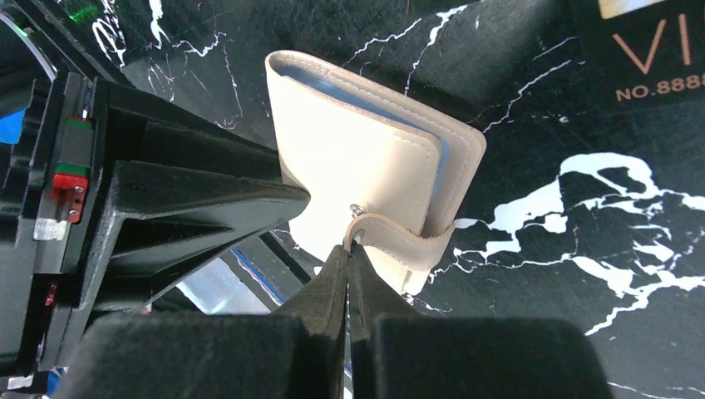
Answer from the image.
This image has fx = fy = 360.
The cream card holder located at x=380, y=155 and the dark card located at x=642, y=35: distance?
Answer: 2.9 inches
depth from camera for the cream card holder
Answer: 4.9 inches
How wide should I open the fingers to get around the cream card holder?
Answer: 3.0 inches
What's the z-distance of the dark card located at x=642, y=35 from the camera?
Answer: 2.8 inches
